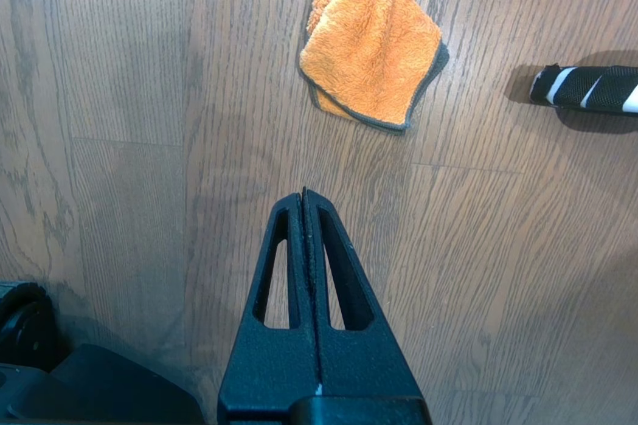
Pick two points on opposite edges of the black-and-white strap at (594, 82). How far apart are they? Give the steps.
Physical size ~ 3.5 cm
Opposite edges: (593, 110), (596, 67)
Size in the image = sqrt((596 - 593)**2 + (110 - 67)**2) = 43 px
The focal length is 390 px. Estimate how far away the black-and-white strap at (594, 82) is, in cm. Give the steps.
Depth = focal length * physical size / size in the image = 390 * 3.5 / 43 = 31.7 cm
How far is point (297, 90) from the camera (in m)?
0.409
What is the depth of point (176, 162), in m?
0.447
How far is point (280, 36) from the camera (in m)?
0.392
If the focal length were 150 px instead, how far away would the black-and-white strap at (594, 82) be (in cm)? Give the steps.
Depth = focal length * physical size / size in the image = 150 * 3.5 / 43 = 12.2 cm
